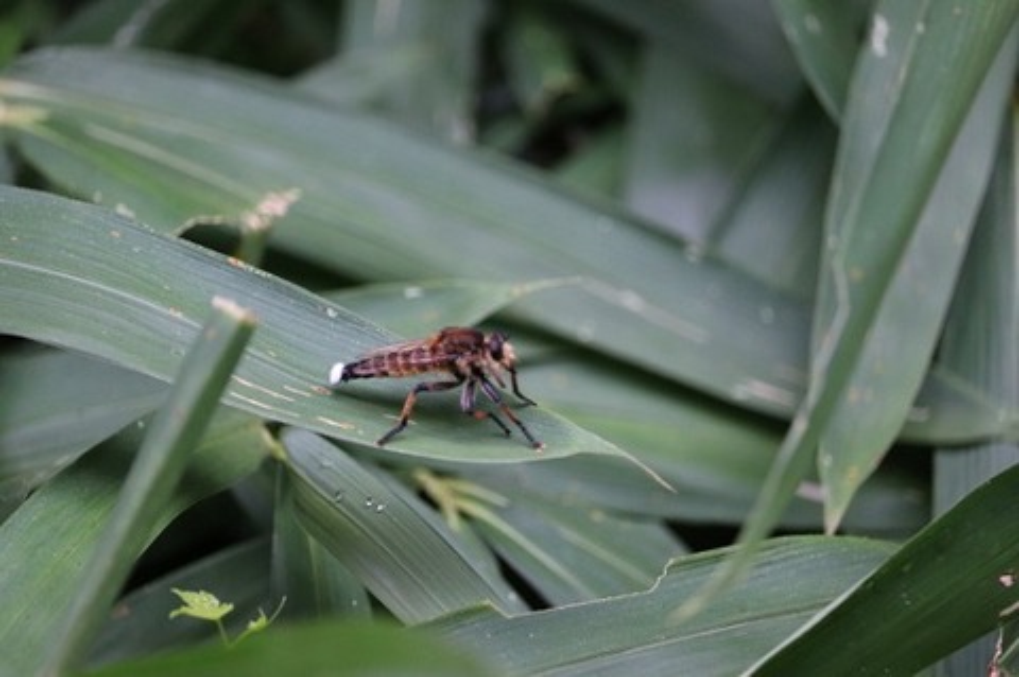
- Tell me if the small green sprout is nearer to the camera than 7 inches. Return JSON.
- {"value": false}
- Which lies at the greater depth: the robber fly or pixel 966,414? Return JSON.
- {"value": "pixel 966,414"}
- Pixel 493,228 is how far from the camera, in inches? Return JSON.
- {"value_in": 16.0}
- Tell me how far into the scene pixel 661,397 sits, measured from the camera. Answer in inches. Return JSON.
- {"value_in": 15.6}
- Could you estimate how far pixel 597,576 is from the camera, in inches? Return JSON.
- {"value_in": 14.3}
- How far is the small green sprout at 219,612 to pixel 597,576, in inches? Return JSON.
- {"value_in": 3.5}
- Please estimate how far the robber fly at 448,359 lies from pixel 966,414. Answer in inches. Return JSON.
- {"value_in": 4.1}
